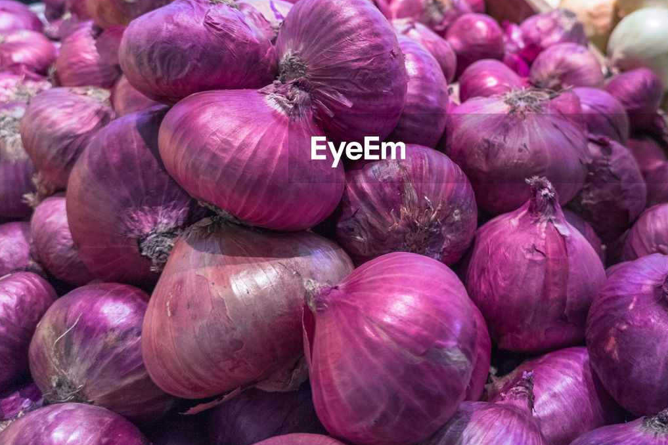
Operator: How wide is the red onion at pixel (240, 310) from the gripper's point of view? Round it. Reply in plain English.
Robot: Around 0.08 m, I'd say.
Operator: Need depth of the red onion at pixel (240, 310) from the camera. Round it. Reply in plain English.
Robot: 0.23 m, roughly.
